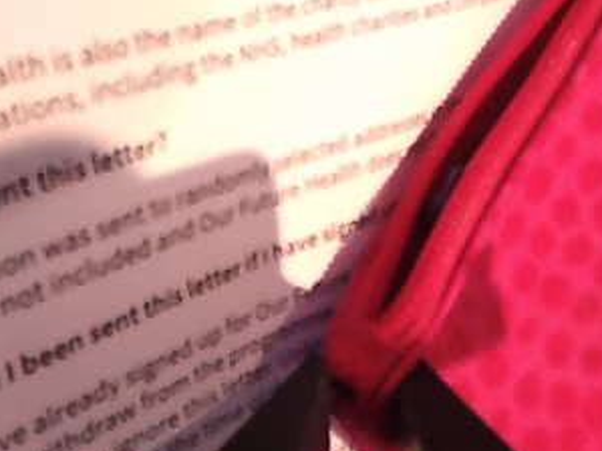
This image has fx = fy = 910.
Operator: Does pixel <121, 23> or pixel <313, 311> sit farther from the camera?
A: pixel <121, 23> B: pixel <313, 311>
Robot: B: pixel <313, 311>
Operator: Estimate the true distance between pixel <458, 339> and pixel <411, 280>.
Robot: 14 mm.
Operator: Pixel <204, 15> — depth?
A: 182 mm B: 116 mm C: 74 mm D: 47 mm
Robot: B: 116 mm
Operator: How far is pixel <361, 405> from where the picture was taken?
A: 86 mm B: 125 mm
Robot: B: 125 mm
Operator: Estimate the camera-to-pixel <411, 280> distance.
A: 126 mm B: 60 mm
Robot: A: 126 mm
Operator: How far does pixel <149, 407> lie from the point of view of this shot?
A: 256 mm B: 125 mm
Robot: B: 125 mm
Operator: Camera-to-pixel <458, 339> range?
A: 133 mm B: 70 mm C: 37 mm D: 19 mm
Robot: A: 133 mm
